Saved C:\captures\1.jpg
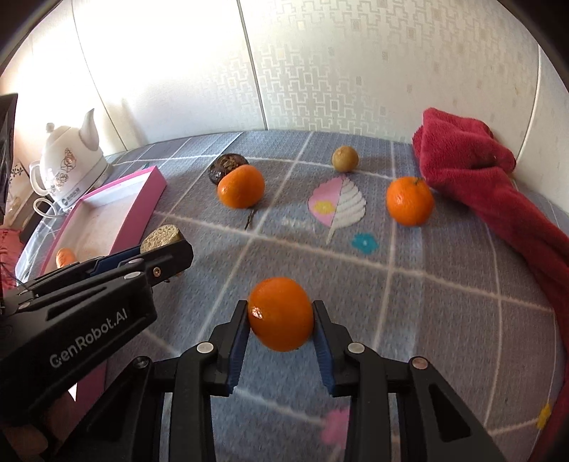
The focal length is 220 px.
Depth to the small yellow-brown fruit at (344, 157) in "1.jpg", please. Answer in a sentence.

It's roughly 18.4 cm from the lens.

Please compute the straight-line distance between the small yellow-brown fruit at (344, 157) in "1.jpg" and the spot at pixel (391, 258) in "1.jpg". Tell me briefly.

10.2 cm or so.

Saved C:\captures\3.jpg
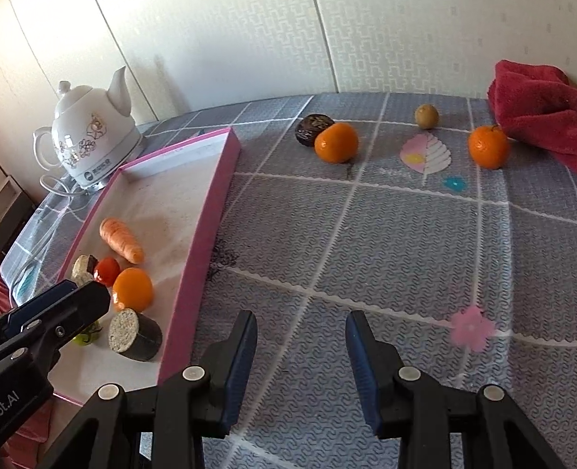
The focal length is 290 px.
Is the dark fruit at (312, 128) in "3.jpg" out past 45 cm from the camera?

No.

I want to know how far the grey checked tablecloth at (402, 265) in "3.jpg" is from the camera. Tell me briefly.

17.7 cm, roughly.

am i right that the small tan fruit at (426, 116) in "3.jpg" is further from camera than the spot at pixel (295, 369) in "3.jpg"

Yes.

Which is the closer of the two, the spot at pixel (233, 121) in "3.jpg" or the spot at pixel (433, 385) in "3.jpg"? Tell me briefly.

the spot at pixel (433, 385) in "3.jpg"

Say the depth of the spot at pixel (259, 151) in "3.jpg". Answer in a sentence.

That's 31.0 cm.

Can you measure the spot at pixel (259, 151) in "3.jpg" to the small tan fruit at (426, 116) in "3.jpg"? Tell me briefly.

roughly 18.1 cm

